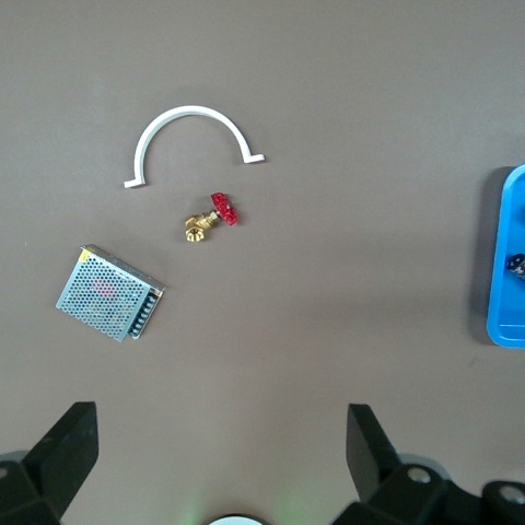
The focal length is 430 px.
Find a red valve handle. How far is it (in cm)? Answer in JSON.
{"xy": [221, 205], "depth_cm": 57.5}
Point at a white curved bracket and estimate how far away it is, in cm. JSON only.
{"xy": [181, 112], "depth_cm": 57.9}
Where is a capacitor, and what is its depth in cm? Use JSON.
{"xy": [521, 265], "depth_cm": 59.3}
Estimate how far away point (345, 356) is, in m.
0.65
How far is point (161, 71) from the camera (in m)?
0.59
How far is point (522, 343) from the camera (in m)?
0.61
